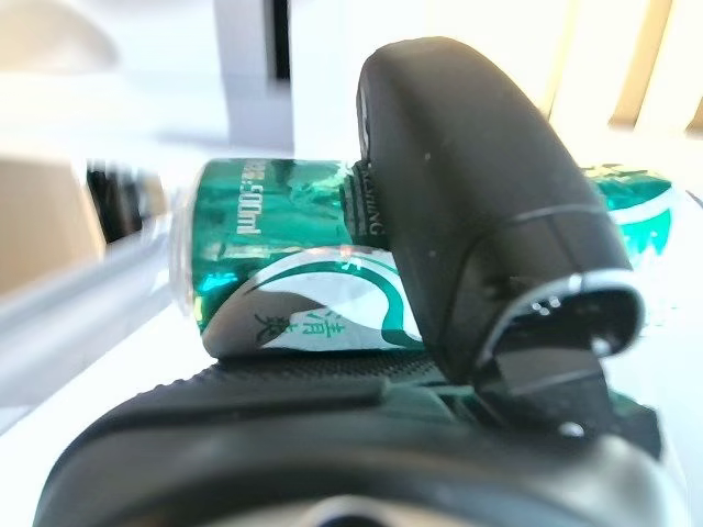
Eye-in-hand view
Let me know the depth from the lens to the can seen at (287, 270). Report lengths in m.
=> 0.078 m from the camera.
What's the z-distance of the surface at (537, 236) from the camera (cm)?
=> Its depth is about 4.8 cm.
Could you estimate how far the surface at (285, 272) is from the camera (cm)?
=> The depth is 7.8 cm.
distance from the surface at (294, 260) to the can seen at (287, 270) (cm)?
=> 0.3 cm
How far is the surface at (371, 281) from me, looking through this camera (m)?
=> 0.079 m.
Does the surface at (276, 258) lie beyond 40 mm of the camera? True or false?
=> true
